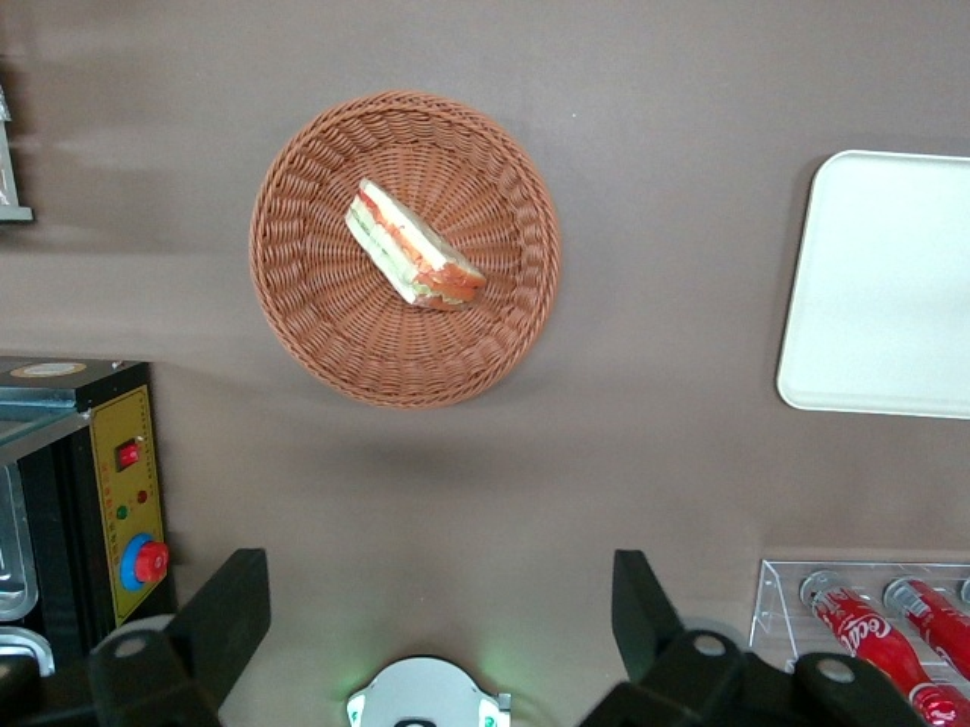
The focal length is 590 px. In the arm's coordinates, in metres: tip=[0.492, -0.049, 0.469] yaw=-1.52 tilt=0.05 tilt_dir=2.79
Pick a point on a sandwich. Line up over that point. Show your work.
Sandwich: pixel (429, 273)
Where the gripper would land: (482, 330)
Gap right in the image ≈ -0.041 m
Gap up in the image ≈ 0.063 m
Image right, in the arm's axes = (cos(yaw), sin(yaw)) = (cos(-1.52), sin(-1.52)) = (0.051, -0.999)
Image up, in the arm's axes = (-sin(yaw), cos(yaw)) = (0.999, 0.051)
Move = gap right * image right + gap up * image up = -0.041 * (0.051, -0.999) + 0.063 * (0.999, 0.051) = (0.061, 0.044) m
Target = tip + move = (0.492, -0.049) + (0.061, 0.044) = (0.553, -0.005) m
Distance to move = sqrt(0.061^2 + 0.044^2) = 0.075 m
Lined up already (within 0.02 m)? 0.075 >= 0.02, so no
